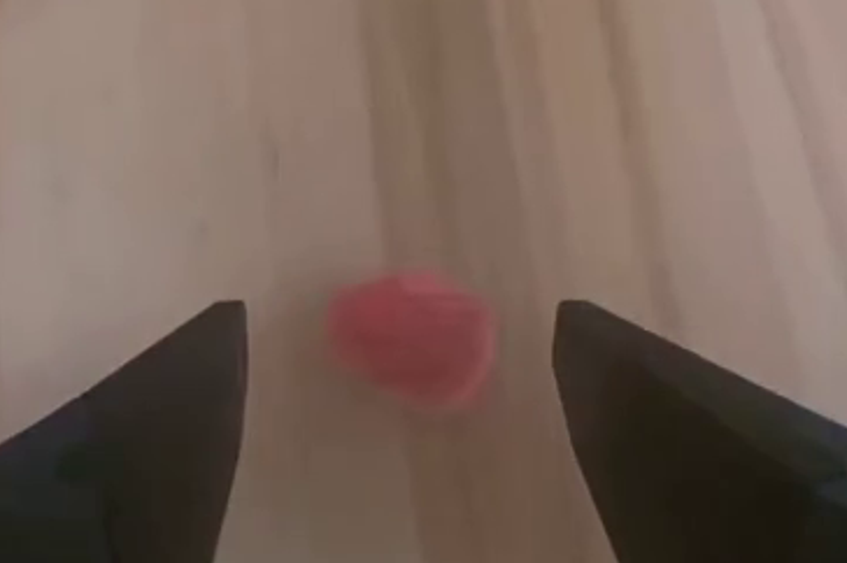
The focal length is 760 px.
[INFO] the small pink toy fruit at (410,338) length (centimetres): 3
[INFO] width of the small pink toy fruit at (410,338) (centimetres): 2
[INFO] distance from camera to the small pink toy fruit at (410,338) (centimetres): 12
